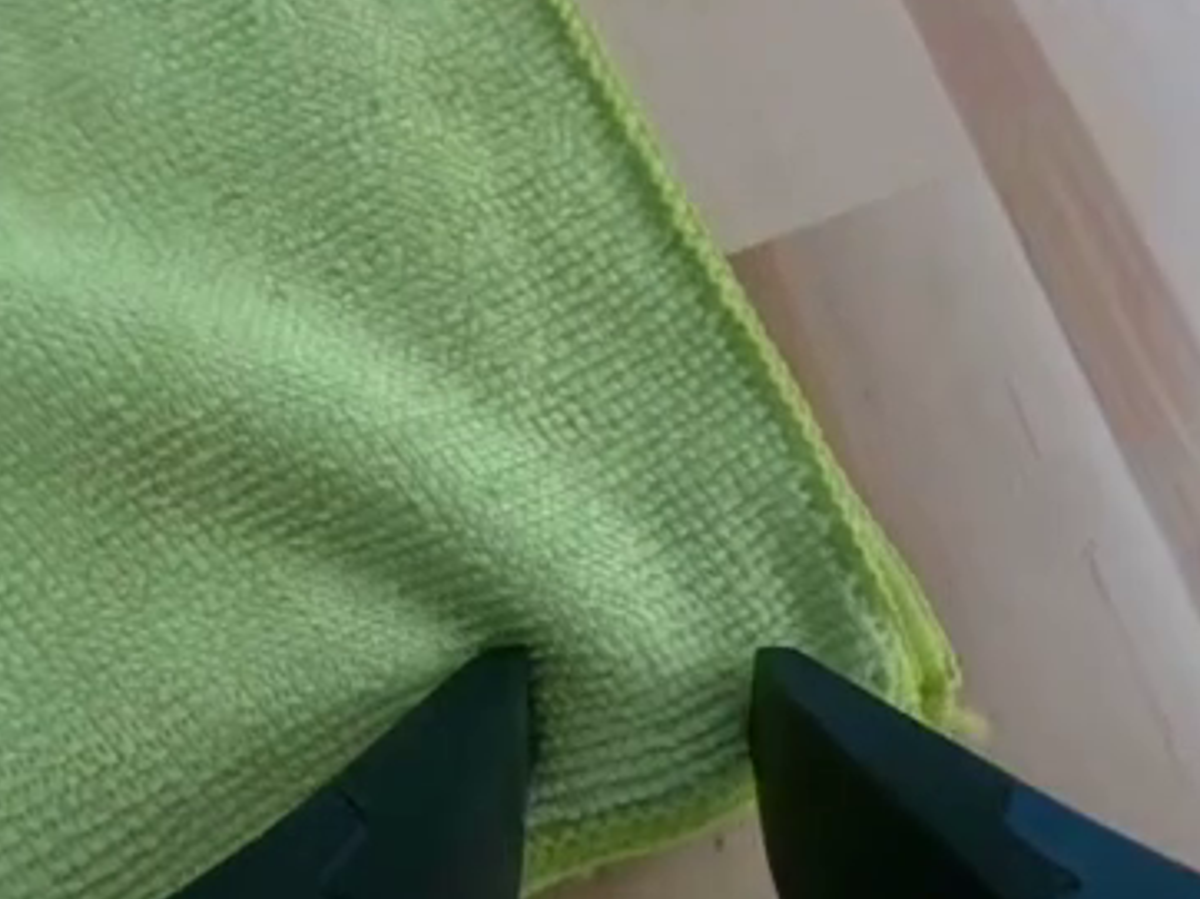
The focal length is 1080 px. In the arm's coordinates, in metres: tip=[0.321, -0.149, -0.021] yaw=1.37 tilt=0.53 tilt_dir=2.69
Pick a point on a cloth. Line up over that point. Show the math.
Cloth: at (624, 691)
Going straight down, the gripper lands at: (641, 696)
Offset right in the image ~ -0.002 m
Offset up in the image ~ 0.001 m
Image right, in the arm's axes = (cos(yaw), sin(yaw)) = (cos(1.37), sin(1.37)) = (0.199, 0.980)
Image up, in the arm's axes = (-sin(yaw), cos(yaw)) = (-0.980, 0.199)
Move = offset right * image right + offset up * image up = -0.002 * (0.199, 0.980) + 0.001 * (-0.980, 0.199) = (-0.001, -0.002) m
Target = tip + move = (0.321, -0.149) + (-0.001, -0.002) = (0.320, -0.151) m
Length of the move = sqrt((-0.001)**2 + (-0.002)**2) = 0.002 m
Lined up before moving (within 0.02 m)? 0.002 < 0.02, so yes
